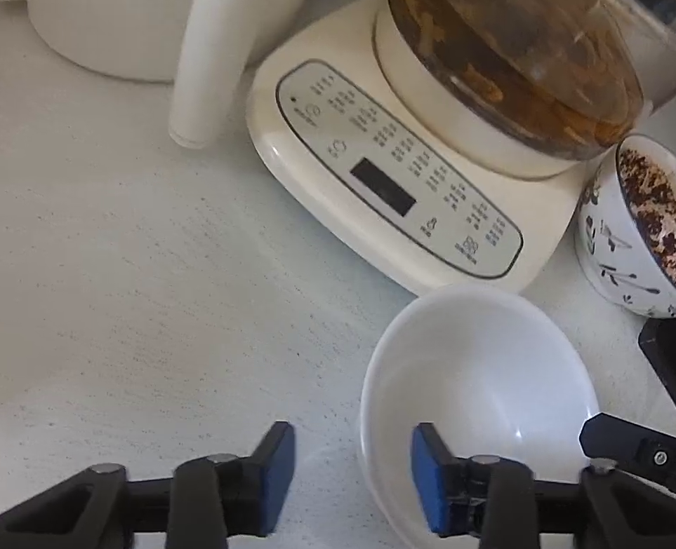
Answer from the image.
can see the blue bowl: NO
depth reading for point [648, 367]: 31 centimeters
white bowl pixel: [479, 392]
